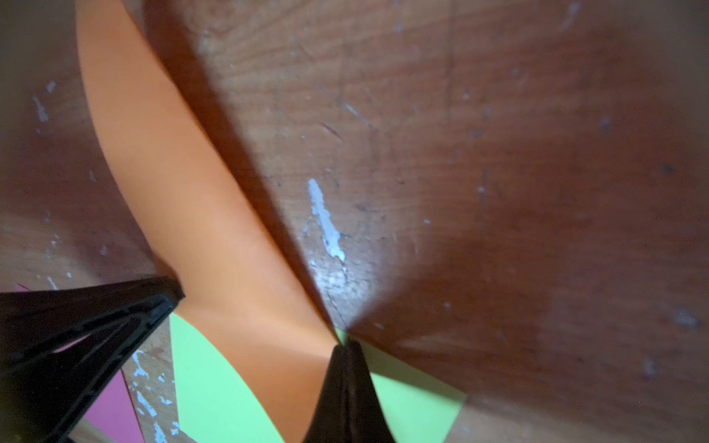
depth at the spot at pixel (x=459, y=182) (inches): 3
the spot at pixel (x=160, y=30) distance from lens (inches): 4
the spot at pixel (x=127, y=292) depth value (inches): 4
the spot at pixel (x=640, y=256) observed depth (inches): 2
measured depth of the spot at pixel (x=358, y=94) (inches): 3
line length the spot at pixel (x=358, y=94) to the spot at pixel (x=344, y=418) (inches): 3
